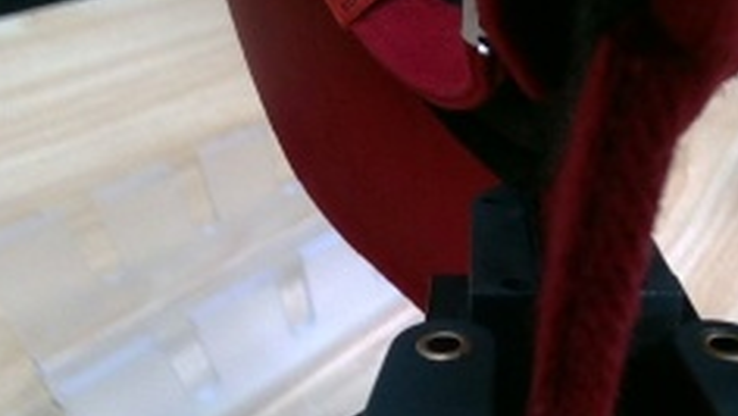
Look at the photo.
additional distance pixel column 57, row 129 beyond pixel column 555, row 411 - 31.2 cm
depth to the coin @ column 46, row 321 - not in view
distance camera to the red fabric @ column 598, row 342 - 5.8 cm
